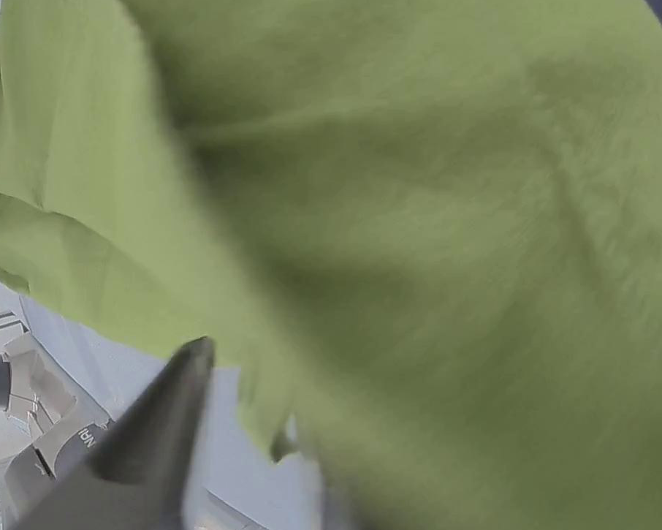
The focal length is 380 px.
> Is point (193, 210) in excess of 200 mm from the lens? True or false?
False
> Range to point (88, 143)? In mm, please. Leave out the unit.
134
> Is it point (52, 80) or point (21, 168) that's farther from the camera?
point (21, 168)
> What is the depth value of point (276, 482)? In mm, please. Leave out the unit.
167
